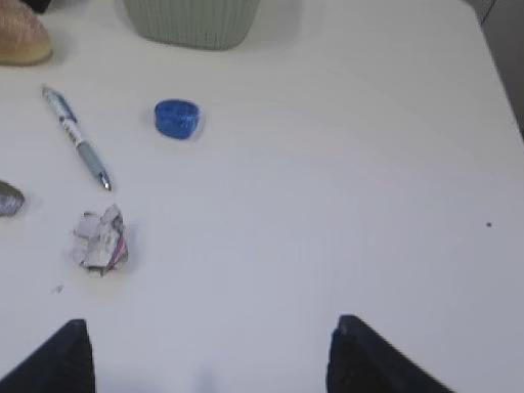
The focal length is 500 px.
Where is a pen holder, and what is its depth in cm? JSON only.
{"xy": [206, 25], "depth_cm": 51.4}
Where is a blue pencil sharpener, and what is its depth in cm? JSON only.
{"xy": [176, 117], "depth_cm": 45.7}
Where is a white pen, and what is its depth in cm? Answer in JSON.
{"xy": [53, 97], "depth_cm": 46.8}
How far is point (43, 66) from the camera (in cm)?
50.9
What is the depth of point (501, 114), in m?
0.512
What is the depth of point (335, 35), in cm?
57.4
